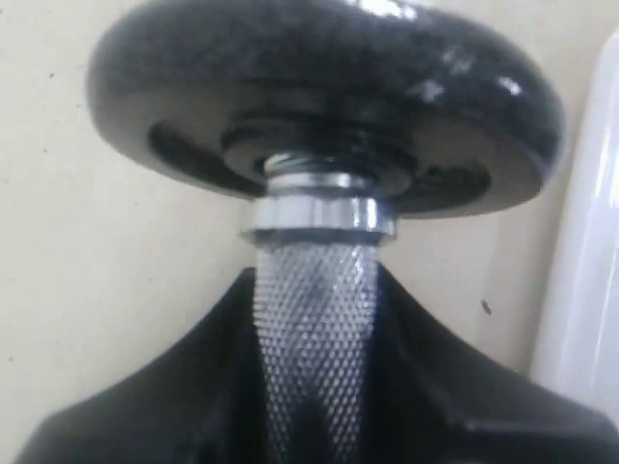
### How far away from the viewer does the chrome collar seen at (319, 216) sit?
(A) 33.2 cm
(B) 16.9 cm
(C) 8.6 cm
C

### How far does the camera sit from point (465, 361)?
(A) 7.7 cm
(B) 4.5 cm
A

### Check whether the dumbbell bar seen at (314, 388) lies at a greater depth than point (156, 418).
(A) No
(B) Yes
B

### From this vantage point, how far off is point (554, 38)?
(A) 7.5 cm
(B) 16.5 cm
B

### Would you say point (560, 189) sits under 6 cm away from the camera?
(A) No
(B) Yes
A

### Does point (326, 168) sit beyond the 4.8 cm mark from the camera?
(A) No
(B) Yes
B

